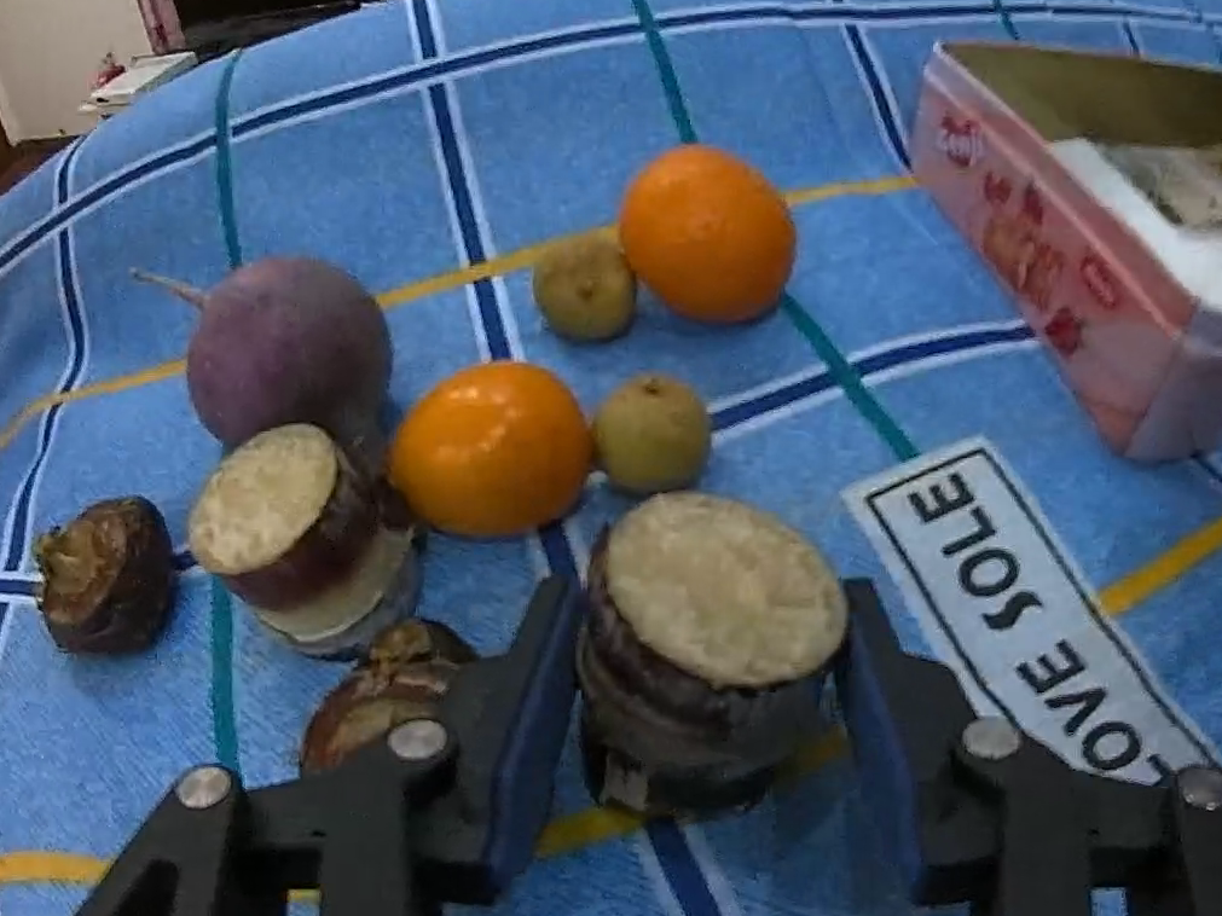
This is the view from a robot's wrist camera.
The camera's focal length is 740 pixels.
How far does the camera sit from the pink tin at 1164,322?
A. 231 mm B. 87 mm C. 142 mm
C

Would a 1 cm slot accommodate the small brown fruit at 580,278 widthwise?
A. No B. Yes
A

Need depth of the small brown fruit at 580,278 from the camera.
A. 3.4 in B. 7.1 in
B

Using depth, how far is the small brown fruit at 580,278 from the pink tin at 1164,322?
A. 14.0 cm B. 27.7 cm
A

